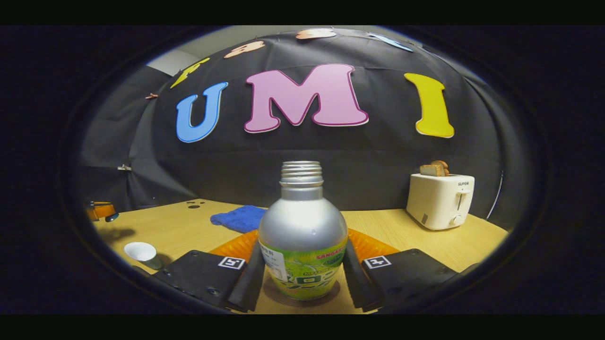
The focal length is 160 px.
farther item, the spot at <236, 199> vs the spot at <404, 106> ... the spot at <236, 199>
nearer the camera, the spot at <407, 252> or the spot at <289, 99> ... the spot at <407, 252>
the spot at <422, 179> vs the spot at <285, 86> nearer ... the spot at <422, 179>
